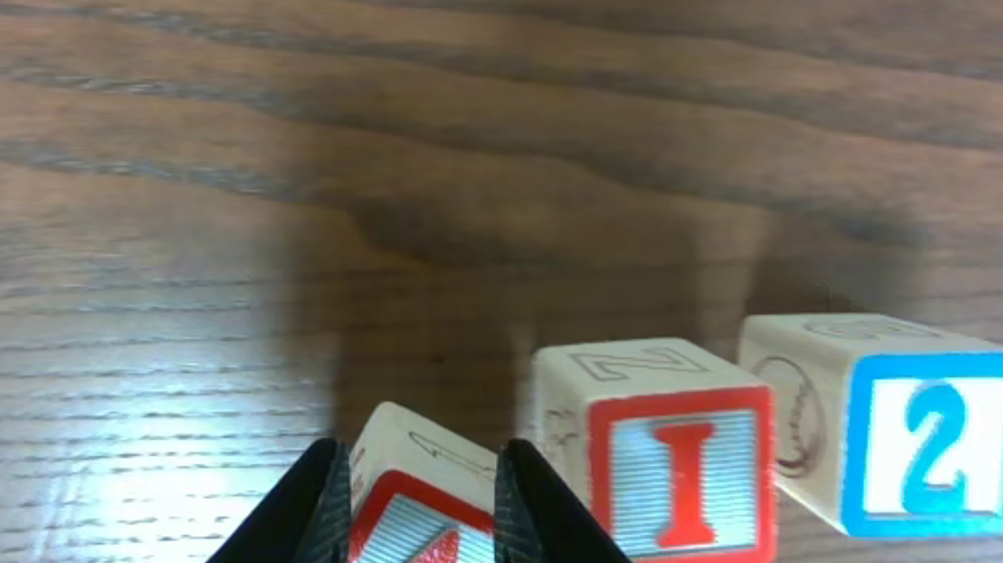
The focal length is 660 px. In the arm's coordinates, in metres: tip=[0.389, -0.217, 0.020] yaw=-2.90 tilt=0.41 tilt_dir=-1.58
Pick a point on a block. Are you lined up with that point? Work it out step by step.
Block: pixel (899, 392)
Where the gripper would land: (404, 451)
Error right in the image: about 0.074 m
Error up in the image: about 0.012 m
Image right, in the arm's axes = (cos(yaw), sin(yaw)) = (cos(-2.90), sin(-2.90)) = (-0.971, -0.239)
Image up, in the arm's axes = (-sin(yaw), cos(yaw)) = (0.239, -0.971)
Move = error right * image right + error up * image up = 0.074 * (-0.971, -0.239) + 0.012 * (0.239, -0.971) = (-0.069, -0.029) m
Goal = tip + move = (0.389, -0.217) + (-0.069, -0.029) = (0.320, -0.246) m
Distance to move = sqrt((-0.069)^2 + (-0.029)^2) = 0.075 m
Lined up (within 0.02 m)? 0.075 >= 0.02, so no
